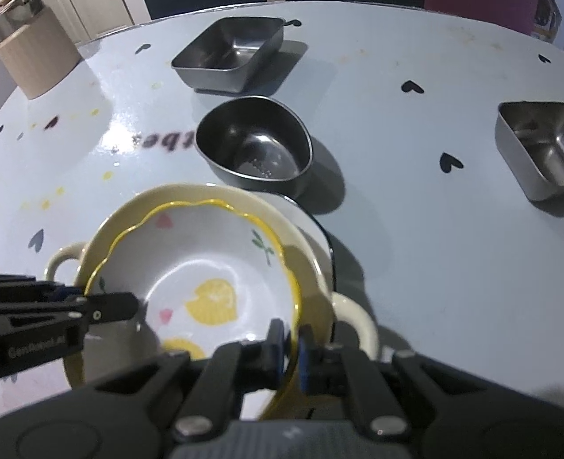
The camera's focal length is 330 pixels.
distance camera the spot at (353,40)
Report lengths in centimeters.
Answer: Its depth is about 40.2 centimeters.
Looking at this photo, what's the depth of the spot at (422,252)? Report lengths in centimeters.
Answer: 24.7 centimeters or so.
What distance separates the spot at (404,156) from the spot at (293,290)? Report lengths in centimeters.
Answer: Looks like 20.6 centimeters.
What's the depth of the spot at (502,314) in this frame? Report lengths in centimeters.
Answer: Maybe 21.2 centimeters.
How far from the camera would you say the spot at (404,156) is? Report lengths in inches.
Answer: Around 11.6 inches.
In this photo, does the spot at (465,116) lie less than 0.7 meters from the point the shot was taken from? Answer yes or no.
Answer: Yes.
